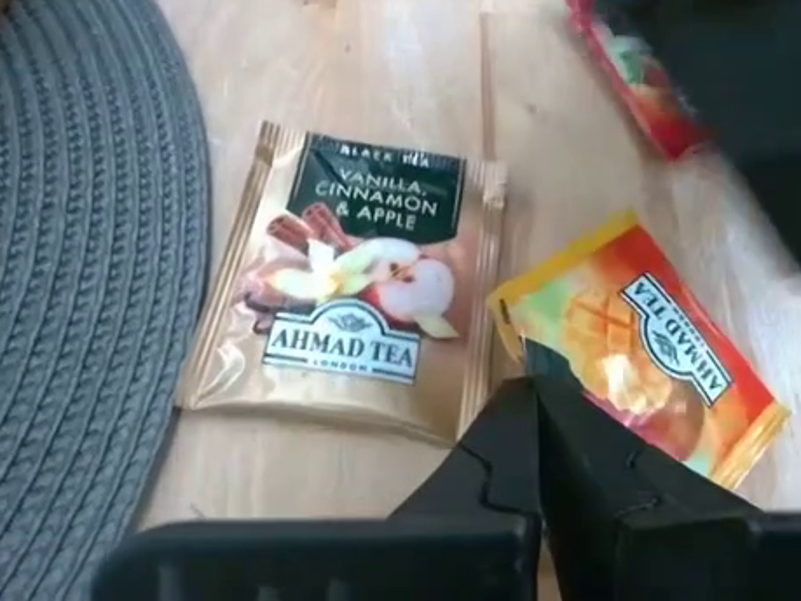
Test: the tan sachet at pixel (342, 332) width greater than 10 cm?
No.
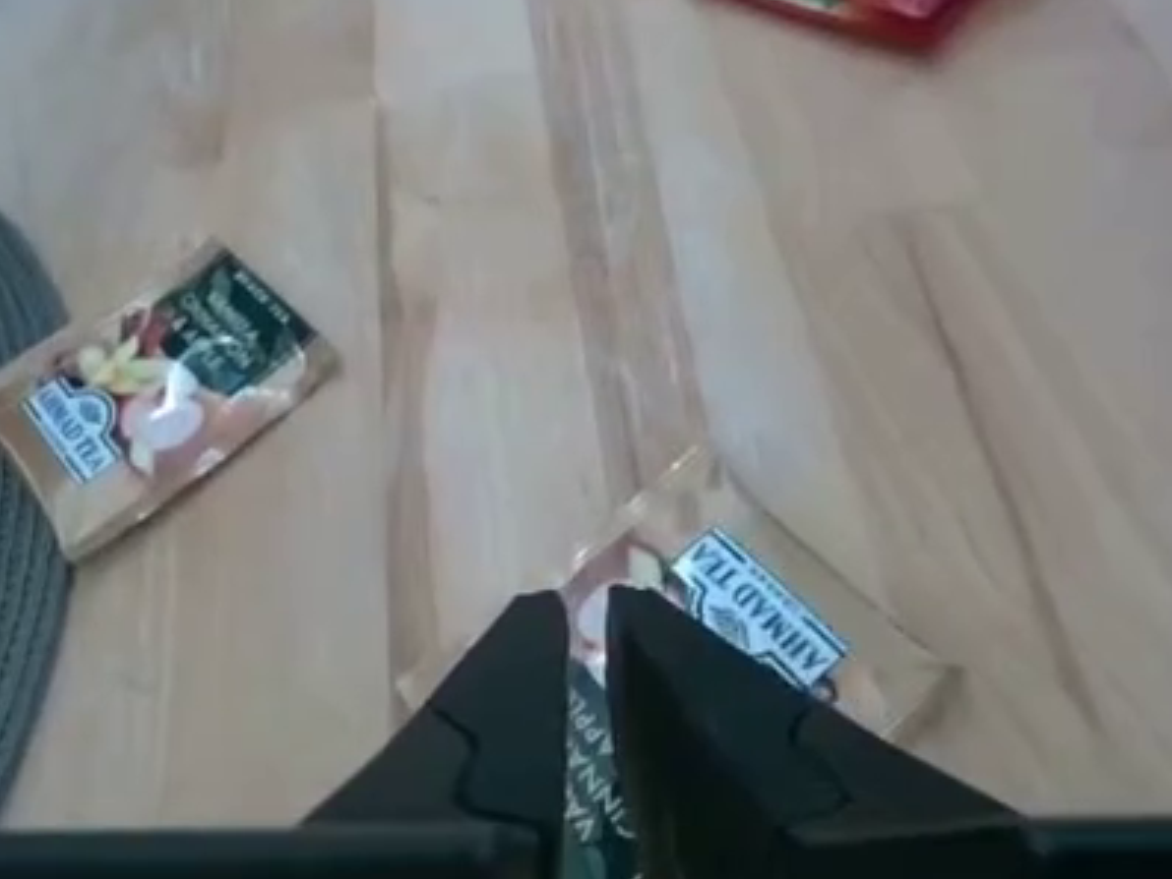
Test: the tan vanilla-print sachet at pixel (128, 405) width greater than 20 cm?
No.
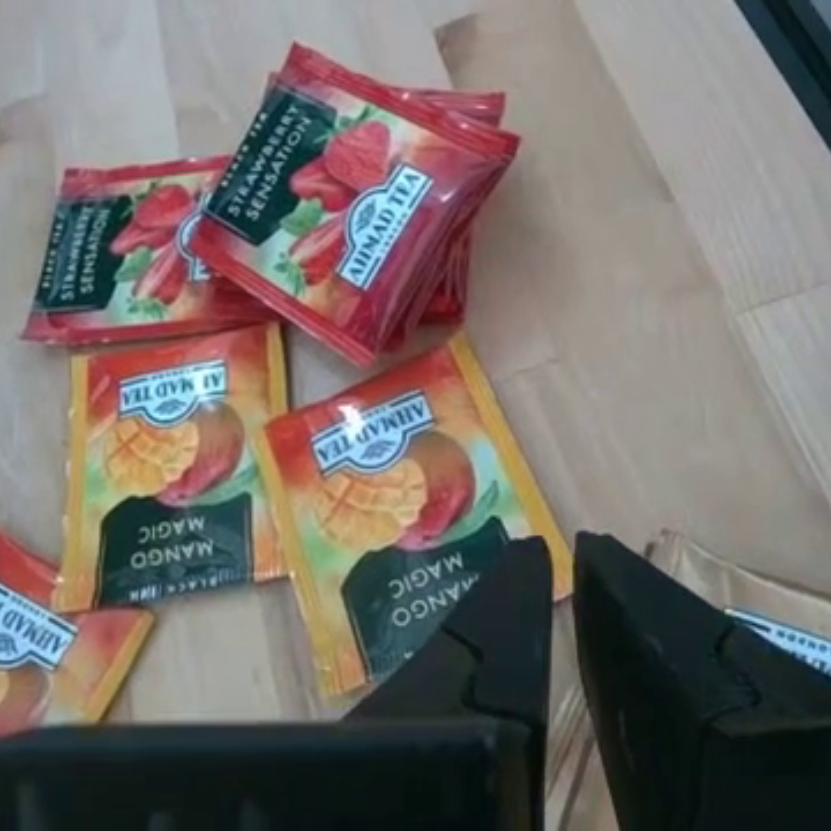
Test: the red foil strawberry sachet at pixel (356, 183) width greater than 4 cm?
Yes.
